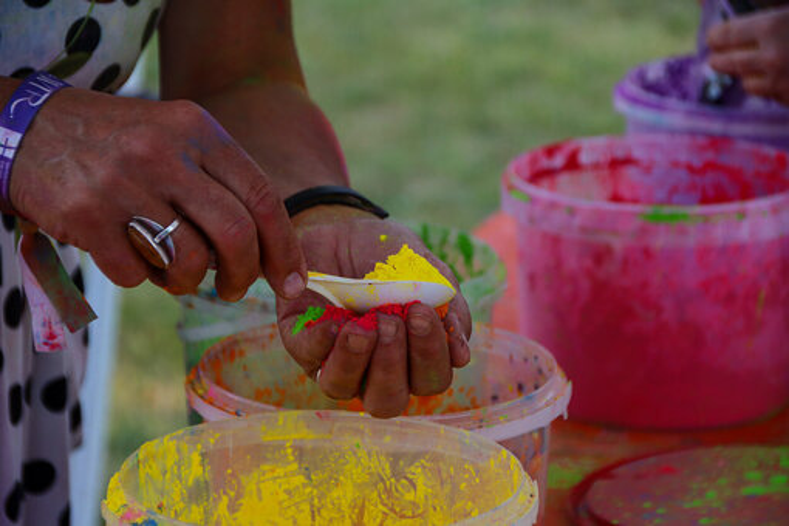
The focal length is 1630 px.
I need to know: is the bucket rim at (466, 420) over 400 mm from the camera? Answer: Yes.
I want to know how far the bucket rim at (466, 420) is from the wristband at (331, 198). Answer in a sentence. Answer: The estimated distance from the wristband at (331, 198) to the bucket rim at (466, 420) is 154 mm.
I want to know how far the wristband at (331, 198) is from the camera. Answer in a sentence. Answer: From where the picture was taken, the wristband at (331, 198) is about 864 mm away.
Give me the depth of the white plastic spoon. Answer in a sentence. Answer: The distance between the lens and the white plastic spoon is 784 mm.
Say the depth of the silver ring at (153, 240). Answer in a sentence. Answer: The camera's distance to the silver ring at (153, 240) comes out to 687 mm.
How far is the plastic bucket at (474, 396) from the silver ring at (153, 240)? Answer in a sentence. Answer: Taking depth into account, the plastic bucket at (474, 396) and the silver ring at (153, 240) are 266 mm apart.
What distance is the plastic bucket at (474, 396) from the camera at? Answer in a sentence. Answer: The plastic bucket at (474, 396) appears at a camera distance of 894 mm.
